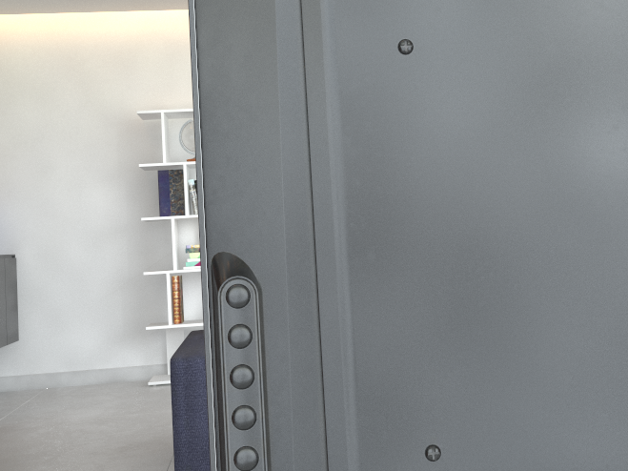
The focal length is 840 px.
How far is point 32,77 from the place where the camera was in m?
5.92

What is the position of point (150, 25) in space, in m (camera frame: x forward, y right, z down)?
(5.98, -1.17, -1.50)

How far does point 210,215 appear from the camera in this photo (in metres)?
0.46

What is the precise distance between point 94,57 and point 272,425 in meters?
5.86

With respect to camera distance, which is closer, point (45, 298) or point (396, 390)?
point (396, 390)

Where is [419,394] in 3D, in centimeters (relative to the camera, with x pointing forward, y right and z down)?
(44, 6, 8)

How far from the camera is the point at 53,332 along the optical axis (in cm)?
591

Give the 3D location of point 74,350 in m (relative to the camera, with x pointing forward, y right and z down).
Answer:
(5.92, -1.63, 0.78)

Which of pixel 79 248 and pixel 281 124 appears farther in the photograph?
pixel 79 248

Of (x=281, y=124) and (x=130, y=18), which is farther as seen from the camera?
(x=130, y=18)

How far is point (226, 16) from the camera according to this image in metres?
0.46

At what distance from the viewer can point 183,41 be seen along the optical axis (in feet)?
19.7

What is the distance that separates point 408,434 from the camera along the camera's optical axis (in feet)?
1.45

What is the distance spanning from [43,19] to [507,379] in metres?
6.05

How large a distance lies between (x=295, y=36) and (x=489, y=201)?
0.45 ft

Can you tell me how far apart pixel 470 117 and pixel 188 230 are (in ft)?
18.4

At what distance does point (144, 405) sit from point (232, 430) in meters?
4.69

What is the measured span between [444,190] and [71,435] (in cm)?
417

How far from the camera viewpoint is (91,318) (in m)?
5.93

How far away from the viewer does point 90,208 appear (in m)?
5.93

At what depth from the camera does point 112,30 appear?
19.5 ft
